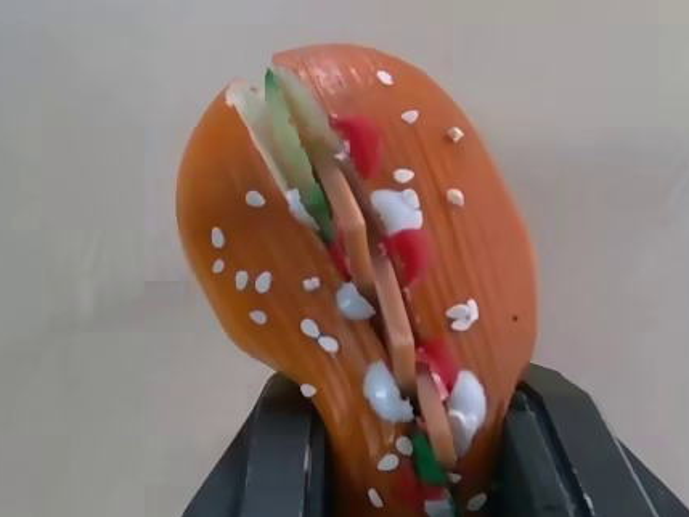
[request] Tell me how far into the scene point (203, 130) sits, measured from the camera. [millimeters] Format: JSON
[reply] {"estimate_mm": 76}
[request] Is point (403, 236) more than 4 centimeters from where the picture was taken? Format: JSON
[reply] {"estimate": true}
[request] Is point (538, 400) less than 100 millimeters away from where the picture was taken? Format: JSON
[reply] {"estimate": true}
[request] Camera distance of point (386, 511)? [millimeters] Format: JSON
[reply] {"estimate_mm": 69}
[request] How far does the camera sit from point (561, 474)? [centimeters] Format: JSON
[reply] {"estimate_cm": 6.3}
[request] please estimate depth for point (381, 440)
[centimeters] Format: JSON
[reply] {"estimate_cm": 6.7}
